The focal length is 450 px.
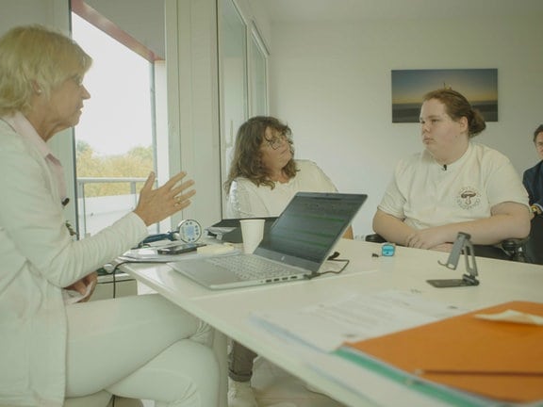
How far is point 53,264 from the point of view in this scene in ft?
3.29

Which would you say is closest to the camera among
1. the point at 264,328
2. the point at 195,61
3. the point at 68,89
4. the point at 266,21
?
the point at 264,328

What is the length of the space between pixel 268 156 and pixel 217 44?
131cm

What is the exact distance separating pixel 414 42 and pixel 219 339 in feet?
16.1

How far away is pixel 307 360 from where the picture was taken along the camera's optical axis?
529 mm

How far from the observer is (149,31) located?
4.29m

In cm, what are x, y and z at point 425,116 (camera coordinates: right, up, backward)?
(66, 37, -188)

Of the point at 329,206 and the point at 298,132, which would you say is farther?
the point at 298,132

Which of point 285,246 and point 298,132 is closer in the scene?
point 285,246

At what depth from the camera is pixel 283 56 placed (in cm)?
551

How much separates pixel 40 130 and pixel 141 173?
413 centimetres

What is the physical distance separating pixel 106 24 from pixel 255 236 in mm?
2950

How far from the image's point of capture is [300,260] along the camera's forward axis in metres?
1.09

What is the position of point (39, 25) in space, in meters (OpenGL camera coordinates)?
(-0.61, 0.47, -1.23)

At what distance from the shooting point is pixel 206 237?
1.90 metres

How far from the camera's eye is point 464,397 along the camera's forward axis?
387mm

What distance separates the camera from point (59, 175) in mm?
1280

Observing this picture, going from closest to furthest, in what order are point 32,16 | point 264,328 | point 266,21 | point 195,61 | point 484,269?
point 264,328
point 484,269
point 32,16
point 195,61
point 266,21

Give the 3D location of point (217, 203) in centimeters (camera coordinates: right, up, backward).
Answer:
(-39, 0, -333)

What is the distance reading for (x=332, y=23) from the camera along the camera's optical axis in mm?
5435

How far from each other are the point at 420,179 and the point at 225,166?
2.02 meters

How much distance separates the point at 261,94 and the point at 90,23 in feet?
8.35

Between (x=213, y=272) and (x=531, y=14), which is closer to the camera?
(x=213, y=272)
